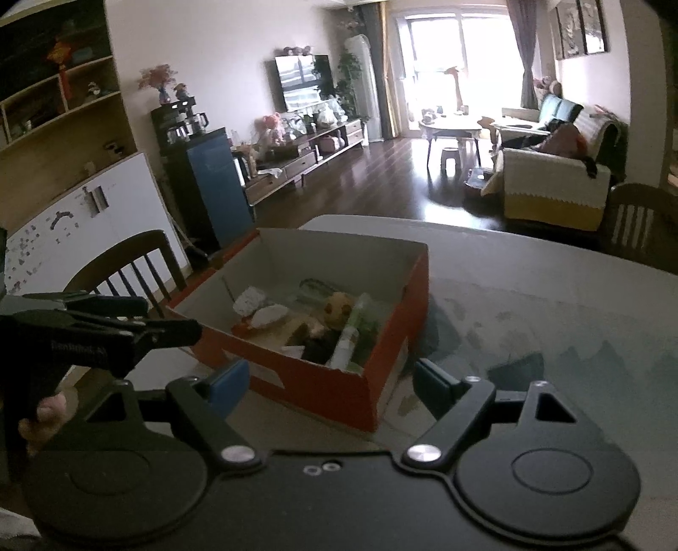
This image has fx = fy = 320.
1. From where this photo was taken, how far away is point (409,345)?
36.5 cm
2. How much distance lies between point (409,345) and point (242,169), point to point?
259.1 cm
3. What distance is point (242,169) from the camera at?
252.6 cm
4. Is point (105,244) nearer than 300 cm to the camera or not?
yes
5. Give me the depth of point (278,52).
279.5 cm
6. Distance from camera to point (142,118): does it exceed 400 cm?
no
